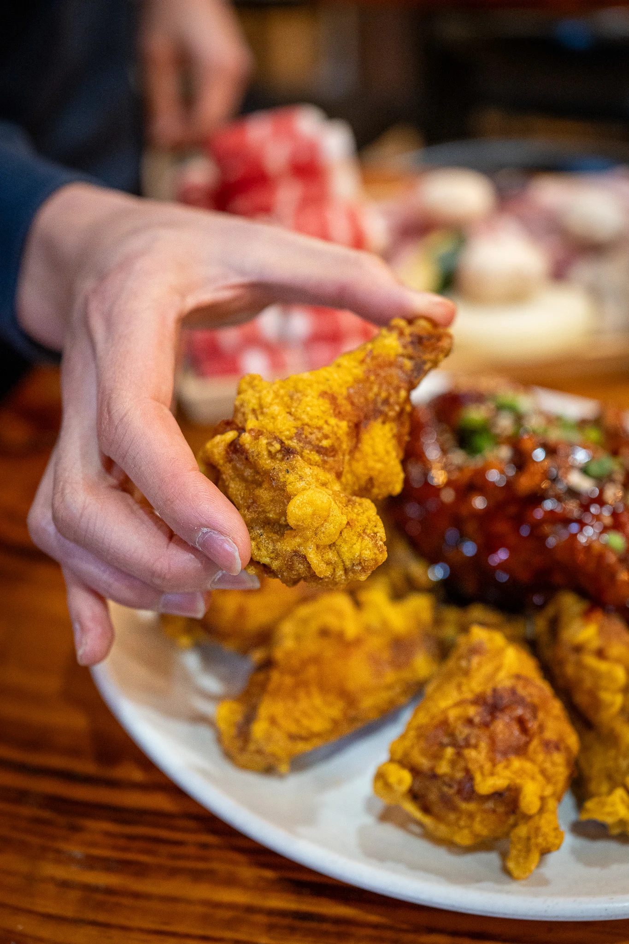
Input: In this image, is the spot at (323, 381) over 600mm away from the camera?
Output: No.
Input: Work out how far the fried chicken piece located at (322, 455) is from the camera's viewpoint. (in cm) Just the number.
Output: 31.0
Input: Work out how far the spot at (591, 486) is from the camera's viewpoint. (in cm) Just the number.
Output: 38.0
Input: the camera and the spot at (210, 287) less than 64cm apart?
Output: Yes.
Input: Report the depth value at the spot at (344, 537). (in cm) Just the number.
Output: 29.4
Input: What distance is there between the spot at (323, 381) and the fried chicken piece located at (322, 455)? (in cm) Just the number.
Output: 2.7
